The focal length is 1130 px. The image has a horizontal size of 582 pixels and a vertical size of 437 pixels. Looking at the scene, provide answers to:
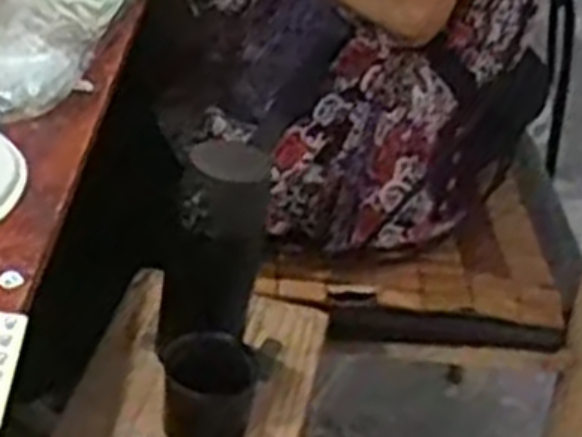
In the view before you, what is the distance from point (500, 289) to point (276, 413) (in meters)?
0.330

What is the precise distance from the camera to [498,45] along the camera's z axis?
105.1 centimetres

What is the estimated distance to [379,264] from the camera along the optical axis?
1.041 metres

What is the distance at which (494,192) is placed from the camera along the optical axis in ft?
3.928

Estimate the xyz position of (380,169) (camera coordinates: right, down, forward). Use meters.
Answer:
(0.081, -0.044, 1.039)

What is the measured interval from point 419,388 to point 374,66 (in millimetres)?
698

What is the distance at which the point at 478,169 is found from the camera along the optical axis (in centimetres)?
116.7

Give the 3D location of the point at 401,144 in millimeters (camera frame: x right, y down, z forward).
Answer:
(100, -67, 1036)

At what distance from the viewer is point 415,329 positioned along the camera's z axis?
105.7cm

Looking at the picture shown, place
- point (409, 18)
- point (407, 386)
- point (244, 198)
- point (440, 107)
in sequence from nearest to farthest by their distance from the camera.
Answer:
1. point (244, 198)
2. point (409, 18)
3. point (440, 107)
4. point (407, 386)

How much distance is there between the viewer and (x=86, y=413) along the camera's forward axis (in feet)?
2.594

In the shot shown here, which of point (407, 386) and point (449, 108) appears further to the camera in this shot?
point (407, 386)

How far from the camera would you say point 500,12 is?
1005 mm

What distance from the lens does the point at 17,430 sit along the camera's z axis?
1.443 meters

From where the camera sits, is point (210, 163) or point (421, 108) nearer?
point (210, 163)

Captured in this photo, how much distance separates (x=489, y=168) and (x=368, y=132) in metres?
0.203

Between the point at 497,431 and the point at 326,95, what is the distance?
775 millimetres

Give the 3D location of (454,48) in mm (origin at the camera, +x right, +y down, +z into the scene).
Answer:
(147, -154, 1039)

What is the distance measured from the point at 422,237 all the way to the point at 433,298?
3.16 inches

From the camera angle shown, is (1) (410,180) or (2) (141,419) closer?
(2) (141,419)

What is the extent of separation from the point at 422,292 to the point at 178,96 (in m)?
0.307

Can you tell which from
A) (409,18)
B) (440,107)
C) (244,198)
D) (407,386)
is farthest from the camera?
(407,386)

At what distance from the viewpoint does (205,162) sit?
2.406 ft
